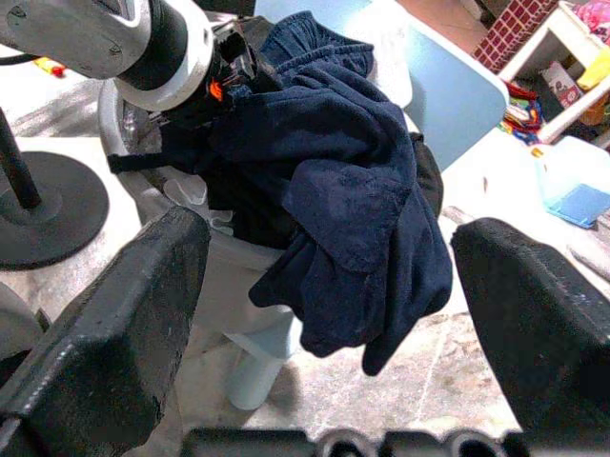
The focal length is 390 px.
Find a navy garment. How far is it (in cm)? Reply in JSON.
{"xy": [322, 143], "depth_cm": 26.1}
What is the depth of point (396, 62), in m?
0.418
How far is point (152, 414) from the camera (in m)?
0.072
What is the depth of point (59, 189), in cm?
86.0
